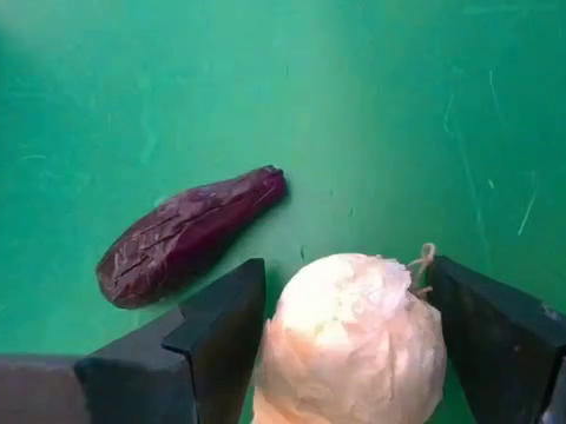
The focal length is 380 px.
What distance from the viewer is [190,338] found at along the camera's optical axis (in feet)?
0.212

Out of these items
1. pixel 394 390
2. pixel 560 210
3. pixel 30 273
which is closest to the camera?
pixel 394 390

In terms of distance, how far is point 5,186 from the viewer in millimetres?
137

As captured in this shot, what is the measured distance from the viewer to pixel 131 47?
0.468 feet

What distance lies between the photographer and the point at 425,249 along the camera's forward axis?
0.348 feet

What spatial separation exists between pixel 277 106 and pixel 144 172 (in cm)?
4.9

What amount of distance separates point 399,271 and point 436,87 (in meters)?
0.065

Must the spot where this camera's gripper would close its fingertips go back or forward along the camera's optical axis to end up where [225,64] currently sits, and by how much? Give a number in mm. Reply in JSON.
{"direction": "forward", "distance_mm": 25}

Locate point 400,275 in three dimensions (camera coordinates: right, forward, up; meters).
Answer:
(0.027, 0.086, -0.014)

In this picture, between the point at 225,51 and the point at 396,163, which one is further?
the point at 225,51

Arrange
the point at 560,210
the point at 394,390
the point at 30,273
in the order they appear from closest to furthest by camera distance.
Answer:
the point at 394,390, the point at 560,210, the point at 30,273

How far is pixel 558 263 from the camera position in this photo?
0.098 metres

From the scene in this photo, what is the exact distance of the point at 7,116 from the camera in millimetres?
144

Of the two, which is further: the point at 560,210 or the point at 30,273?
the point at 30,273

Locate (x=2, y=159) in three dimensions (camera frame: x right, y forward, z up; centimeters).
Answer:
(-9.7, 14.0, 1.8)

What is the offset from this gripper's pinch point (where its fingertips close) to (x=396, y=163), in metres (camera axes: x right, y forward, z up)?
(0.016, 0.006, 0.035)

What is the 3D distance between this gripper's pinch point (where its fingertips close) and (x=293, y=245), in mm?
19

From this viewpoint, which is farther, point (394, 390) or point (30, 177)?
point (30, 177)

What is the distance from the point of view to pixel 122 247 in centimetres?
10.4

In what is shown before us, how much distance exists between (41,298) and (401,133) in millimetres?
123

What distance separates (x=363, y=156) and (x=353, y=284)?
1.87 inches

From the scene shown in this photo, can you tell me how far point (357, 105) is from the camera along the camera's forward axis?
12.1cm

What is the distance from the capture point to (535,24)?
117 mm

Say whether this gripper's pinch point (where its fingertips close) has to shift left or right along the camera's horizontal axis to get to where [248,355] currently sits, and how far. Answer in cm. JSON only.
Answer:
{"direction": "left", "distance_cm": 2.7}

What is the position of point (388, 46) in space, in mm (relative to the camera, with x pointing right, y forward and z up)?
(35, 124, 55)

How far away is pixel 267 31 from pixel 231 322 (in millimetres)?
102

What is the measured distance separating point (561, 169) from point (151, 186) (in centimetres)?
12.5
